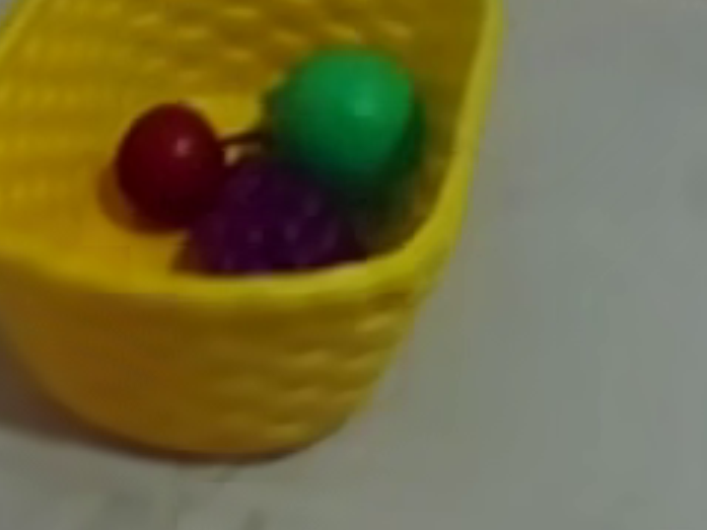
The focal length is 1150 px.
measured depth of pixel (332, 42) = 50 cm.
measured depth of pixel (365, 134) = 45 cm.
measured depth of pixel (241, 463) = 42 cm.
